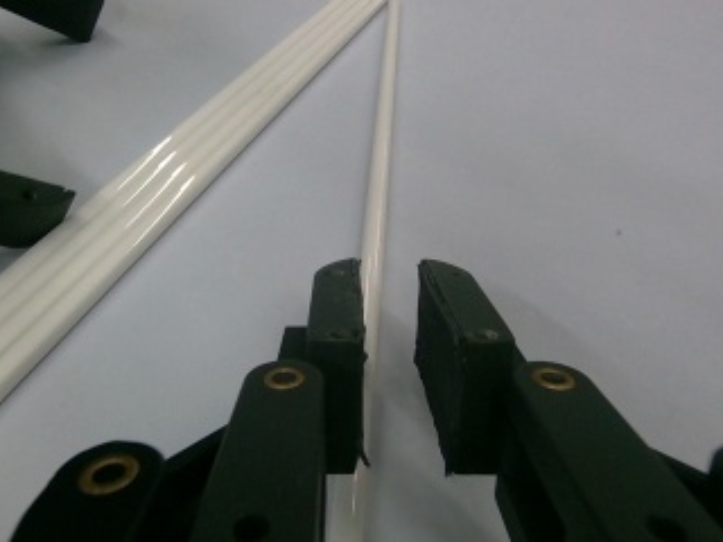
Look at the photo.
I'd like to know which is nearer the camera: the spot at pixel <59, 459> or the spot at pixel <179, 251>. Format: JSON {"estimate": "spot at pixel <59, 459>"}
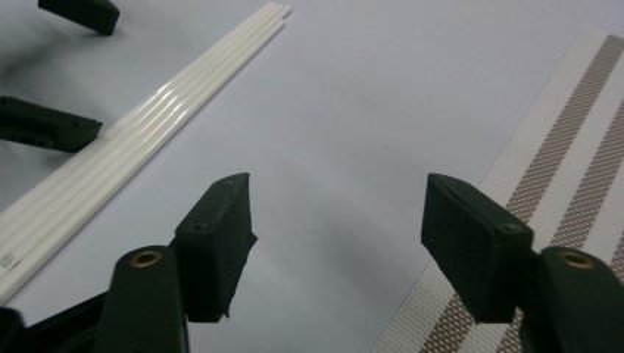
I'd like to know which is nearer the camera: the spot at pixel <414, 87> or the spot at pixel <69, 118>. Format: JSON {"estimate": "spot at pixel <69, 118>"}
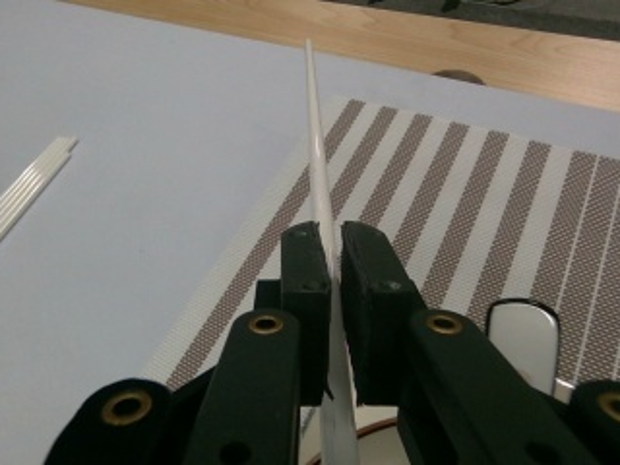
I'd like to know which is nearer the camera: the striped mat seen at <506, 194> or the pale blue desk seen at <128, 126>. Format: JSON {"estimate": "striped mat"}
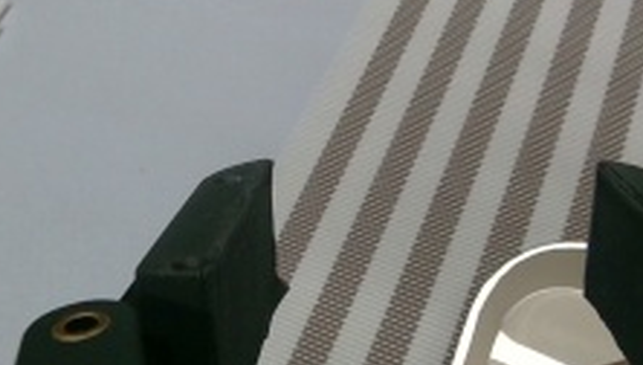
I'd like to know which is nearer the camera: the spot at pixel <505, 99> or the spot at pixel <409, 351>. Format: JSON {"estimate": "spot at pixel <409, 351>"}
